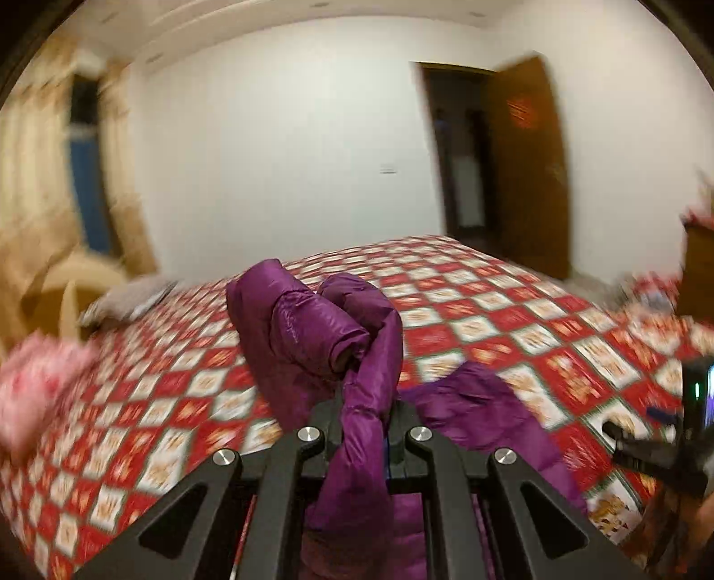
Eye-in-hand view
sensor-to-pixel (386, 273) distance: 936 mm.
pixel (478, 310) to pixel (380, 384) dist: 557 mm.
pixel (422, 78) depth value: 1926 mm.
